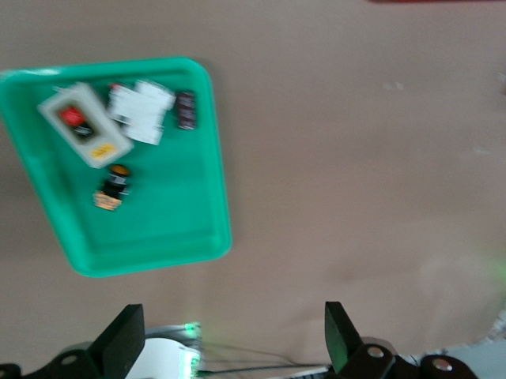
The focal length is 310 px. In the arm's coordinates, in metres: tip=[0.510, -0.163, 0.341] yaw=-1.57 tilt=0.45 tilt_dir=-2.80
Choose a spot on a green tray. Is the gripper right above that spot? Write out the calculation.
Green tray: pixel (171, 223)
Spot straight below the gripper: (211, 129)
Gap right in the image ≈ -0.083 m
Gap up in the image ≈ -0.166 m
Image right, in the arm's axes = (cos(yaw), sin(yaw)) = (cos(-1.57), sin(-1.57)) = (0.001, -1.000)
Image up, in the arm's axes = (-sin(yaw), cos(yaw)) = (1.000, 0.001)
Move = gap right · image right + gap up · image up = -0.083 · (0.001, -1.000) + (-0.166) · (1.000, 0.001) = (-0.166, 0.083) m
New position = tip + move = (0.510, -0.163) + (-0.166, 0.083) = (0.344, -0.080) m
Distance to move = √((-0.166)² + 0.083²) = 0.186 m
Lined up (within 0.02 m)? 0.186 ≥ 0.02, so no
